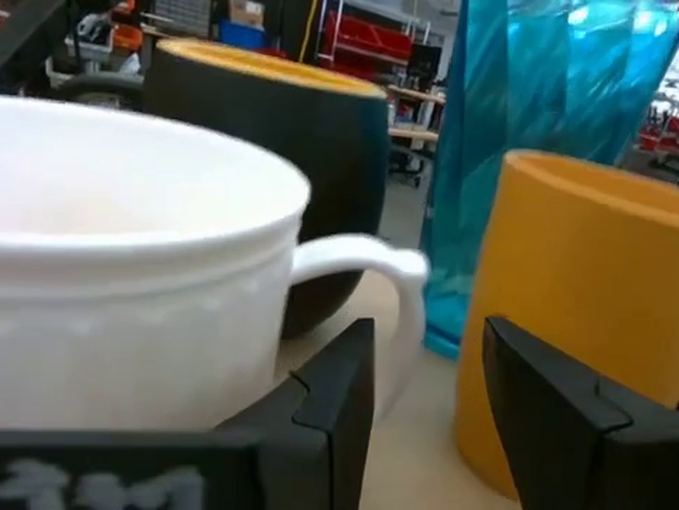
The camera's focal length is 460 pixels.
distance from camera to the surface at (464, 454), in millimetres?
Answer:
156 mm.
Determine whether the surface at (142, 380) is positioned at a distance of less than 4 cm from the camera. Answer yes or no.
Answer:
No.
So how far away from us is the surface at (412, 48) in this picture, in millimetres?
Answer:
4593 mm.
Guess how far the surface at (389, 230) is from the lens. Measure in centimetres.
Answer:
317.6 cm.
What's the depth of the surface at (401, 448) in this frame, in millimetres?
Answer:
157 mm.
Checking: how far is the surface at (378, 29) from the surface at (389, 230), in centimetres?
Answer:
252.5 cm.
